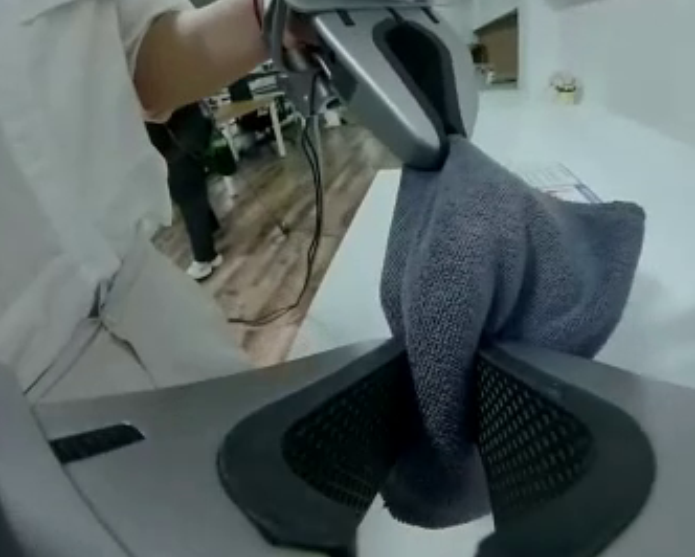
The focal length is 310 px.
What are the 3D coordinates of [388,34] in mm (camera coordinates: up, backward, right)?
(140, -148, 16)

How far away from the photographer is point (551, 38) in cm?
130.4

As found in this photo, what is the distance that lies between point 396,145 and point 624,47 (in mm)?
1394

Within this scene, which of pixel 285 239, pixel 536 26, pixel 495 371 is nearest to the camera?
pixel 495 371

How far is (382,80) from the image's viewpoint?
0.138 m

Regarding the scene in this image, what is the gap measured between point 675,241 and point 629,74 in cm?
93.1

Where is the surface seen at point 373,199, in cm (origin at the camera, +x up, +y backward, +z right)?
(19.1, -77.0, 6.0)

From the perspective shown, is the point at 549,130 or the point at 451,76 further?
the point at 549,130

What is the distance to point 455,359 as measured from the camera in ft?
0.342

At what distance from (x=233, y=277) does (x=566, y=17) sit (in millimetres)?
2642

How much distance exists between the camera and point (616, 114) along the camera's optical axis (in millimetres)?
873

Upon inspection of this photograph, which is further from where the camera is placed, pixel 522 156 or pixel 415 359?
pixel 522 156

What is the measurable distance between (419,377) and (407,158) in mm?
99

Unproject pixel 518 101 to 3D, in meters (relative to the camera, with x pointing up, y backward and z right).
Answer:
(0.959, -1.377, 0.922)

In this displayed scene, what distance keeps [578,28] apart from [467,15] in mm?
4648

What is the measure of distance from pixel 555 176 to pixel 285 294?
1546mm

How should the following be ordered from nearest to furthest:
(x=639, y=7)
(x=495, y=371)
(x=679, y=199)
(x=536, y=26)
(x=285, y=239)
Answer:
(x=495, y=371)
(x=679, y=199)
(x=639, y=7)
(x=536, y=26)
(x=285, y=239)

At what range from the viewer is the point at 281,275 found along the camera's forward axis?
2.027 m

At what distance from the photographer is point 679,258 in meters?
0.342

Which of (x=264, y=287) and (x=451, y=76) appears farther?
(x=264, y=287)

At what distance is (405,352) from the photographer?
110mm

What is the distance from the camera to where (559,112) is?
1108 millimetres

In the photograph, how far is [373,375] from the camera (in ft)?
0.326
